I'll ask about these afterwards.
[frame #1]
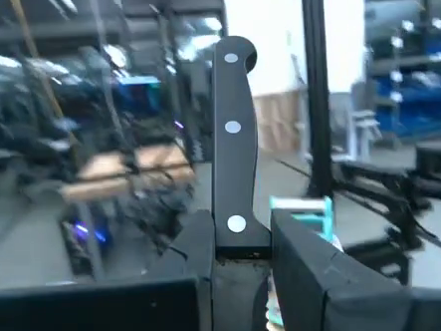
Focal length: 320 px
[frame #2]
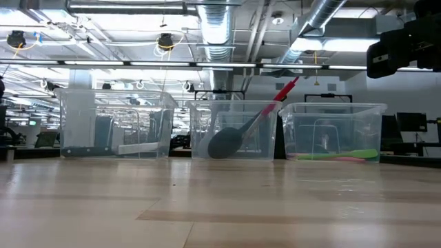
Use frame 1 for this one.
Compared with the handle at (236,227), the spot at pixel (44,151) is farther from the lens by three hundred eighty-one centimetres.
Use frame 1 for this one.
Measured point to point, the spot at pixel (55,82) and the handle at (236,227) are four hundred seventy-eight centimetres apart.
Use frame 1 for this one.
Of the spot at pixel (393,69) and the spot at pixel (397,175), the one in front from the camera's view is the spot at pixel (397,175).
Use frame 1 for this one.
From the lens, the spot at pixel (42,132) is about four hundred nineteen centimetres away.
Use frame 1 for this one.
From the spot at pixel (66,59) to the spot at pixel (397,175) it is four hundred forty-five centimetres.
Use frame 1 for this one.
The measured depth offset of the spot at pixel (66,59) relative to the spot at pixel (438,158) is three hundred fifty-one centimetres.
